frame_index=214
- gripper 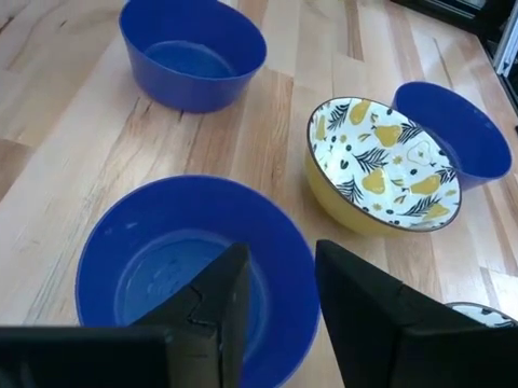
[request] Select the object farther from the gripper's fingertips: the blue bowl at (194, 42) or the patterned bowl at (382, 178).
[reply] The blue bowl.
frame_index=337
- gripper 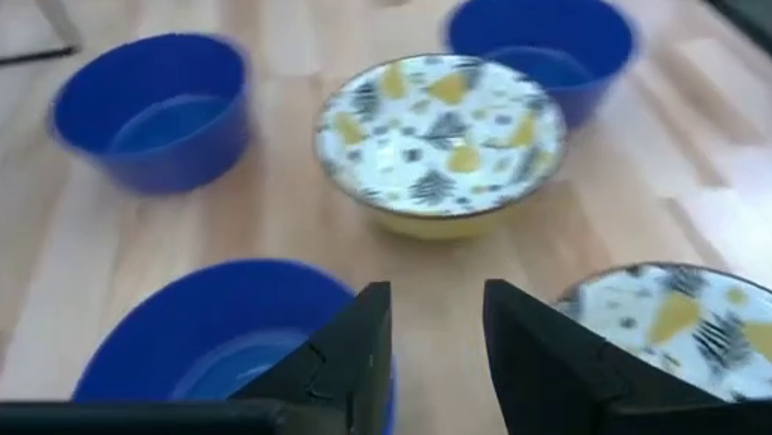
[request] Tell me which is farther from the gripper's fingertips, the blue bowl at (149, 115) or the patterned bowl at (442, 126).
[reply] The blue bowl.
